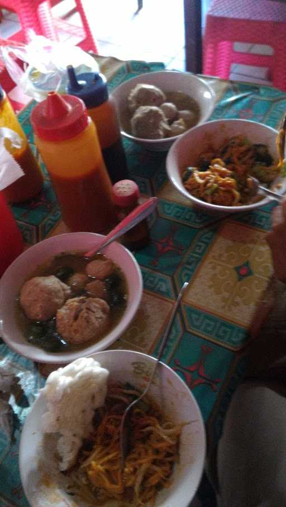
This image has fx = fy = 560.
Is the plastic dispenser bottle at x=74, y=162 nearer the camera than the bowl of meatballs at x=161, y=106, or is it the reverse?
plastic dispenser bottle
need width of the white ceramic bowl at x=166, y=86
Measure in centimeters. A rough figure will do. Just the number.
15
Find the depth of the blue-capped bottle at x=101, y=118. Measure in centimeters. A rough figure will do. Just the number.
72
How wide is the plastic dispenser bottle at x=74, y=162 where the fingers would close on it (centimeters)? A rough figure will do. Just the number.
7
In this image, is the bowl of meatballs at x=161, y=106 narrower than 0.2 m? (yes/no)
Yes
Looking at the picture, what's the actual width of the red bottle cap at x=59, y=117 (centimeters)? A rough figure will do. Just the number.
6
